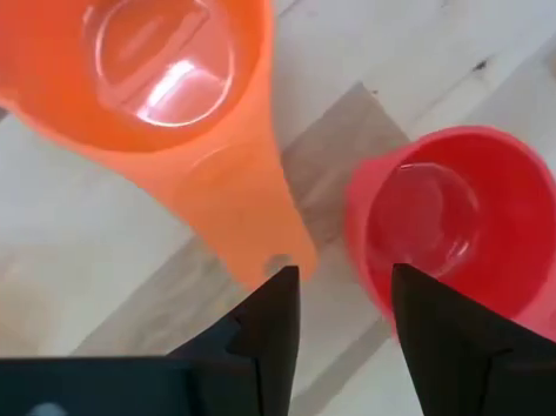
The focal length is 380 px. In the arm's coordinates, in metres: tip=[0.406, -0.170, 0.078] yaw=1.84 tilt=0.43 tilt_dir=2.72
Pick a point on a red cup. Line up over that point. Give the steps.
Red cup: pixel (466, 235)
Spot straight below the gripper: (314, 266)
Offset right in the picture ~ 0.078 m
Offset up in the picture ~ 0.008 m
Picture right, in the arm's axes = (cos(yaw), sin(yaw)) = (cos(1.84), sin(1.84)) = (-0.266, 0.964)
Picture up, in the arm's axes = (-sin(yaw), cos(yaw)) = (-0.964, -0.266)
Move = offset right * picture right + offset up * picture up = 0.078 * (-0.266, 0.964) + 0.008 * (-0.964, -0.266) = (-0.028, 0.073) m
Goal = tip + move = (0.406, -0.170) + (-0.028, 0.073) = (0.378, -0.097) m
Distance to move = sqrt((-0.028)**2 + 0.073**2) = 0.078 m
Lined up to begin with (within 0.02 m)? 0.078 >= 0.02, so no
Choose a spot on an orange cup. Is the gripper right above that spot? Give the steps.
Orange cup: pixel (154, 82)
Spot straight below the gripper: (314, 266)
Offset right in the picture ~ -0.058 m
Offset up in the picture ~ 0.073 m
Picture right, in the arm's axes = (cos(yaw), sin(yaw)) = (cos(1.84), sin(1.84)) = (-0.266, 0.964)
Picture up, in the arm's axes = (-sin(yaw), cos(yaw)) = (-0.964, -0.266)
Move = offset right * picture right + offset up * picture up = -0.058 * (-0.266, 0.964) + 0.073 * (-0.964, -0.266) = (-0.055, -0.075) m
Goal = tip + move = (0.406, -0.170) + (-0.055, -0.075) = (0.351, -0.245) m
Distance to move = sqrt((-0.055)**2 + (-0.075)**2) = 0.093 m
Lined up (within 0.02 m)? 0.093 >= 0.02, so no
